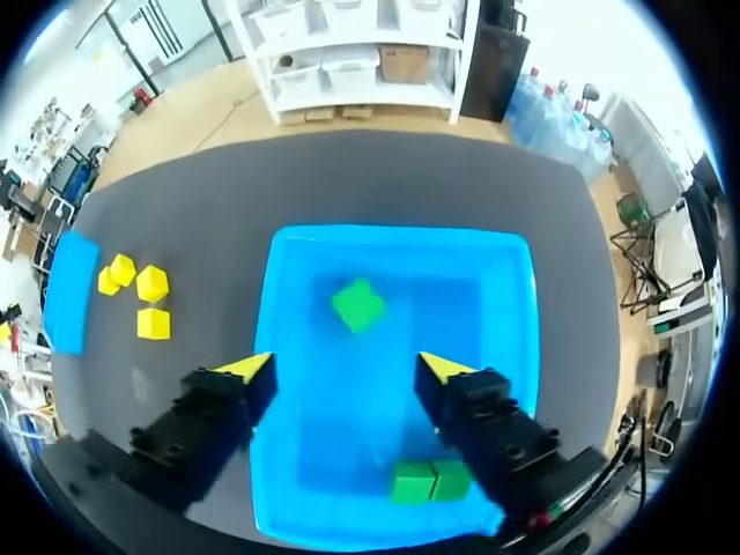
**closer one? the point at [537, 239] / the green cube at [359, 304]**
the green cube at [359, 304]

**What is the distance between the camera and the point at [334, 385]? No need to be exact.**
18cm

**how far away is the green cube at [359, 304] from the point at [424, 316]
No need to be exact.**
6cm

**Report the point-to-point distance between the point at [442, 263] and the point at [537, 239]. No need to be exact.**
14cm

